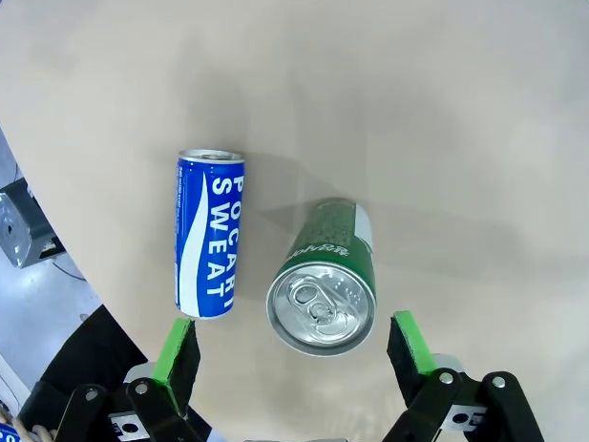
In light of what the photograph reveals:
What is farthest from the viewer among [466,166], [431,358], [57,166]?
[57,166]

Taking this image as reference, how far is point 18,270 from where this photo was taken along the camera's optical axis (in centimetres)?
157.8

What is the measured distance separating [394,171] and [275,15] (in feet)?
0.51

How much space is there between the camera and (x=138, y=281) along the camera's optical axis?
33.3 centimetres

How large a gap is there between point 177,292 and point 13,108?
1.059 ft

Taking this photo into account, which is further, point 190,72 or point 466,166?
point 190,72

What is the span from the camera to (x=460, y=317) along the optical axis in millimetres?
280

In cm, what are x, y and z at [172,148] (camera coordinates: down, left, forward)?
(-6.3, 10.6, 28.4)

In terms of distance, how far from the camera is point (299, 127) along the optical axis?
26.0cm

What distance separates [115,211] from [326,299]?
0.837ft

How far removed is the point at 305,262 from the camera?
0.15 meters

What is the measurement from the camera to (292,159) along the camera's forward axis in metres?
0.27

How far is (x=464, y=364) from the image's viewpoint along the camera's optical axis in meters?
0.29

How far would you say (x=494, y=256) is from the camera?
25.9cm

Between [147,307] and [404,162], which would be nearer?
[404,162]

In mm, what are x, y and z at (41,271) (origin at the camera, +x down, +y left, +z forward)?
(270, 1385, 1529)

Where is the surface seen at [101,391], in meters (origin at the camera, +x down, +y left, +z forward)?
(0.052, 0.059, 0.085)

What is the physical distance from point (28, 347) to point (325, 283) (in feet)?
8.55

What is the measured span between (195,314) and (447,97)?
0.861ft

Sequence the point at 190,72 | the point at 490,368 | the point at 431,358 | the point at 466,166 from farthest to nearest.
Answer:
the point at 490,368
the point at 190,72
the point at 466,166
the point at 431,358

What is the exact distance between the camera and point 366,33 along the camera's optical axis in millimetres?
231

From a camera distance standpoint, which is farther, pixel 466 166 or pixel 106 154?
pixel 106 154

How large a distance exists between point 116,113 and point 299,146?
0.18 meters
